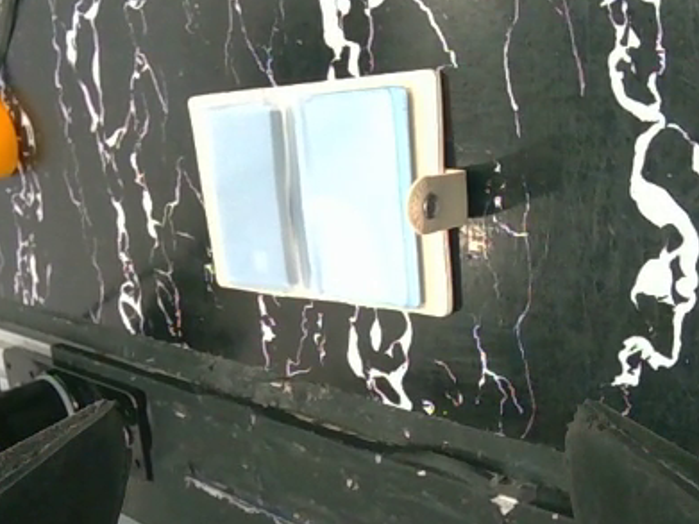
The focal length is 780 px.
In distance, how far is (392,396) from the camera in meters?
0.377

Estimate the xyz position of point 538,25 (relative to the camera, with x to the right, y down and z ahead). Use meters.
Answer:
(0.070, -0.086, 0.290)

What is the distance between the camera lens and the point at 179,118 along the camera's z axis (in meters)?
0.439

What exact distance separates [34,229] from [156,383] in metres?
0.159

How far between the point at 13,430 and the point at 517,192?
0.407 m

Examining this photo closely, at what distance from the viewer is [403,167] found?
0.329 m

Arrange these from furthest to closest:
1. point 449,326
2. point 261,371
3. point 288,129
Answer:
point 261,371 → point 288,129 → point 449,326

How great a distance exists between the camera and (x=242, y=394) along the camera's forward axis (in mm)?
471

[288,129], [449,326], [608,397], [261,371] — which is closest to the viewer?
[608,397]

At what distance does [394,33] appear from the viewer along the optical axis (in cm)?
33.3

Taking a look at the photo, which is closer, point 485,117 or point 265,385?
point 485,117

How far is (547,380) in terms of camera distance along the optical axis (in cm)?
31.8

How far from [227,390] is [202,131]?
161mm

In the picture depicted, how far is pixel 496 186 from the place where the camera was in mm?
315

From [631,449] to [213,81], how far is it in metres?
0.343

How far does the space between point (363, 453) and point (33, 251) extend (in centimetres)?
32.9

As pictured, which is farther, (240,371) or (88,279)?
(88,279)

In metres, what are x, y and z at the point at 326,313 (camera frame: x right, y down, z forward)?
(-0.012, 0.027, 0.395)

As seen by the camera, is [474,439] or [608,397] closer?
[608,397]

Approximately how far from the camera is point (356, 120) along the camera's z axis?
13.55 inches

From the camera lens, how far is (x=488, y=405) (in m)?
0.340

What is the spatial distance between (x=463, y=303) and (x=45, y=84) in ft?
1.126

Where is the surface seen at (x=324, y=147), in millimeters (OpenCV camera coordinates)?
(-11, -52, 360)
